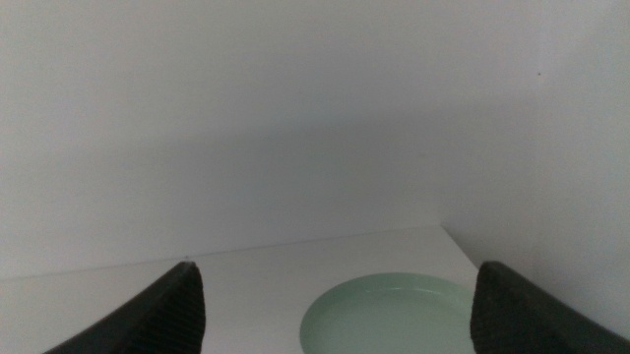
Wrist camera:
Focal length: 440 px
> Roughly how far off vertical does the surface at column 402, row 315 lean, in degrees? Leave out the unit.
89
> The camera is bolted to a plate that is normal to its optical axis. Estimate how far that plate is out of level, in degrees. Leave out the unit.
73
